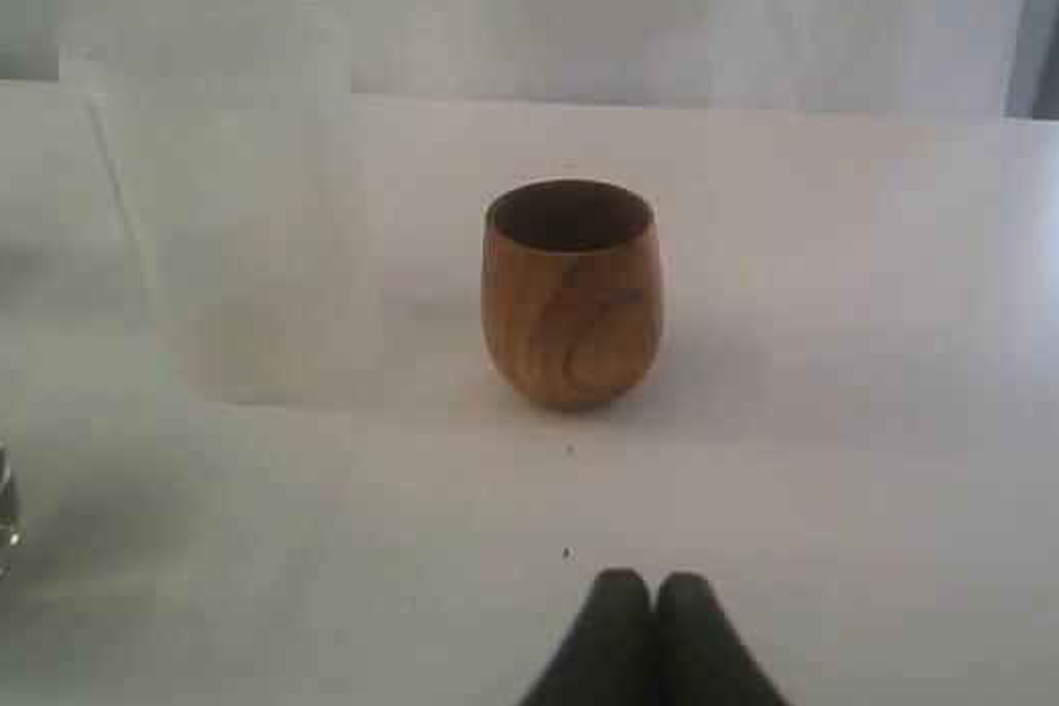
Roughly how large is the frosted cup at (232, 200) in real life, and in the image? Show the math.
Actual size ≈ 15.5 cm
Endpoints: (198, 13), (269, 400)
Apparent size = √((269 - 198)² + (400 - 13)²) = 393 px
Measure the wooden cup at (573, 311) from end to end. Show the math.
Actual size ≈ 9.5 cm
Endpoints: (573, 181), (573, 408)
Apparent size = 408 - 181 = 227 px
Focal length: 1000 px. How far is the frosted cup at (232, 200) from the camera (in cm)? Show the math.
Depth = focal length × actual size / apparent size = 1000 × 15.5 / 393 = 39.4 cm
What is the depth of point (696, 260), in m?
0.546
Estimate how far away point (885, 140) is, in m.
0.689
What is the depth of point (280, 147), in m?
0.381
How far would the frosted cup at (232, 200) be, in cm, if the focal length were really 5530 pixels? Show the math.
Depth = focal length × actual size / apparent size = 5530 × 15.5 / 393 = 218.1 cm
